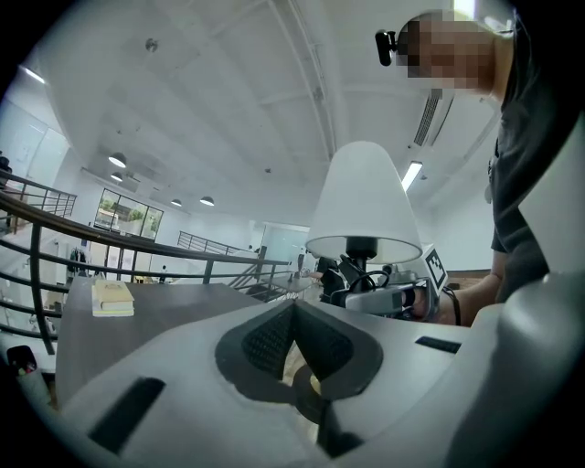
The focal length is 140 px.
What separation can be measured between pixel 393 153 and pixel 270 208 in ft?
13.20

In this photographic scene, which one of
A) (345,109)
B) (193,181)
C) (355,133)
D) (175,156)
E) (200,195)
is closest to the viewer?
(345,109)

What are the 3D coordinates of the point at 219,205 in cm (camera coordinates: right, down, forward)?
(-326.8, -120.8, 572.9)

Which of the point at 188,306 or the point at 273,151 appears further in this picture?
the point at 273,151

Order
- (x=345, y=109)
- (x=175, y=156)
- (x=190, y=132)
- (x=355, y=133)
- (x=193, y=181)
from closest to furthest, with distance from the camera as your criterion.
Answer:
(x=345, y=109) → (x=355, y=133) → (x=190, y=132) → (x=175, y=156) → (x=193, y=181)

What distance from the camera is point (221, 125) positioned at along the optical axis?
2.62 metres

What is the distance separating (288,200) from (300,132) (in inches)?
93.82

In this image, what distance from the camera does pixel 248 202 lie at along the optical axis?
5.25 m

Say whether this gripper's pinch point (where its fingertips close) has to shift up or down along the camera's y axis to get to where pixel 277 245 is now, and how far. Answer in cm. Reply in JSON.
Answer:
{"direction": "down", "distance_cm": 50.6}

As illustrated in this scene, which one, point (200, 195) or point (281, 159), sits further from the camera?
point (200, 195)

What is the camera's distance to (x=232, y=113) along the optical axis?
7.479ft

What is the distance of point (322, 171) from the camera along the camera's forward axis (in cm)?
376.3

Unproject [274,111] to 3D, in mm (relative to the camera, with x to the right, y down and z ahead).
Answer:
(-348, -2342, 2155)

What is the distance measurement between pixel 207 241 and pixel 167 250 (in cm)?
576.1

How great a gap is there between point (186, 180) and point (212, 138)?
3.38 meters

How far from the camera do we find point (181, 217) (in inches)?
253.21

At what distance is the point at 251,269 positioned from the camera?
4.01 m

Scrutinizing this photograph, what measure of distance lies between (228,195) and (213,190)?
3.101ft

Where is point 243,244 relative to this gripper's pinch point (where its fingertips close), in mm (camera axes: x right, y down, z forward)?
(-1963, 444, 5205)

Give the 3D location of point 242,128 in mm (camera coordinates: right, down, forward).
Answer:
(-1166, -2424, 2679)

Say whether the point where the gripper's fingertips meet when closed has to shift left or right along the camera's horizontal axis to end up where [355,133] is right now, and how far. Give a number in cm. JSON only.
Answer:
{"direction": "right", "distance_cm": 118.0}

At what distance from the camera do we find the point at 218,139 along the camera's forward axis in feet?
10.04

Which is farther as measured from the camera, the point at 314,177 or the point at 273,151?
the point at 314,177

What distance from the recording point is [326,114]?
1.91 meters

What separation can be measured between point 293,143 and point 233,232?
420.4 cm

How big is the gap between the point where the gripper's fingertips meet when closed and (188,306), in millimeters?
915

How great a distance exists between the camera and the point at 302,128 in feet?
8.12
